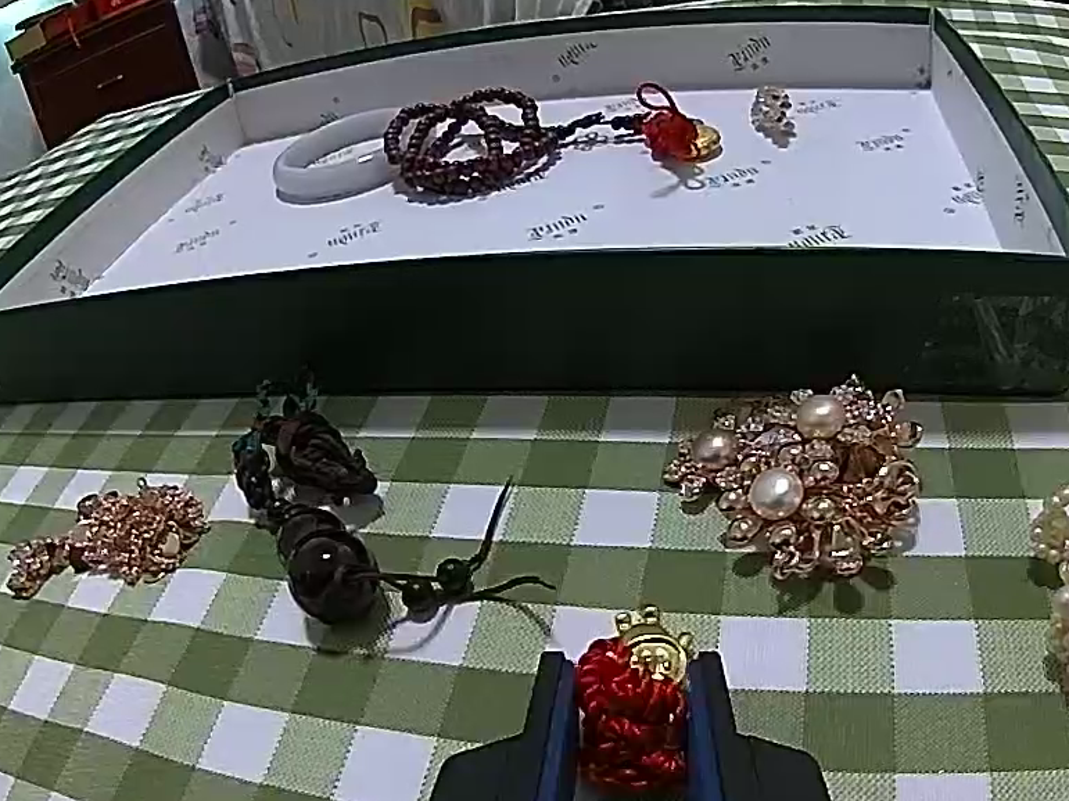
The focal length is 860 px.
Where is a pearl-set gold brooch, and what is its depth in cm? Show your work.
Position in the image: (806, 476)
Edge pixels: (691, 511), (916, 465)
Span in the image = √((916 - 691)² + (511 - 465)²) = 230 px
Actual span ≈ 4.3 cm
Depth = focal length · actual span / span in the image = 860 · 4.3 / 230 = 16.1 cm
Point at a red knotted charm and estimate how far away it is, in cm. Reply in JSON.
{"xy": [627, 718], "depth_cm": 11.8}
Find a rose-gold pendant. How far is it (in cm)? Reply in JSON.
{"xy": [117, 532], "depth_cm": 17.0}
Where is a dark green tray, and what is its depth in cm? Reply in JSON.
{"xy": [519, 355], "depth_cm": 18.7}
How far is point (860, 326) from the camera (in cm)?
16.7
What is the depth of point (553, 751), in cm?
9.8
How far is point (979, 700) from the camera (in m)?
0.124
